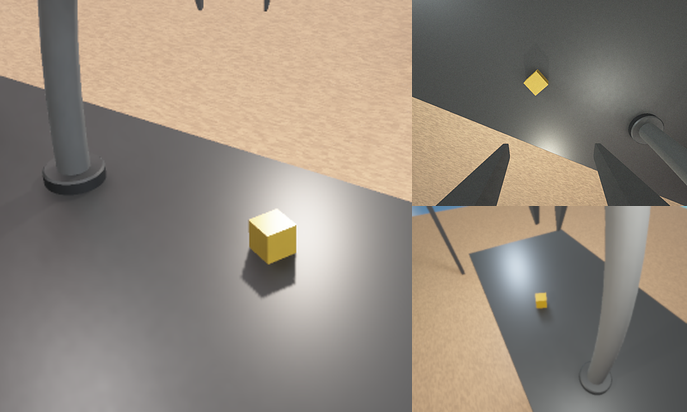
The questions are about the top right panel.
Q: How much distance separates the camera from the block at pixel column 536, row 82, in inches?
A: approx. 14.8 in
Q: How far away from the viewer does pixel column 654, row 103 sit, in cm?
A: approx. 43.3 cm
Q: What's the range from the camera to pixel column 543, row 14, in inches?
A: approx. 14.4 in
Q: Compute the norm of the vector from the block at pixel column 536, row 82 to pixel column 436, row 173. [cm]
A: approx. 189.4 cm
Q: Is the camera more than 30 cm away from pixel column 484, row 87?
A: yes
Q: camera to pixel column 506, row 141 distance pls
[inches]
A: approx. 60.3 in
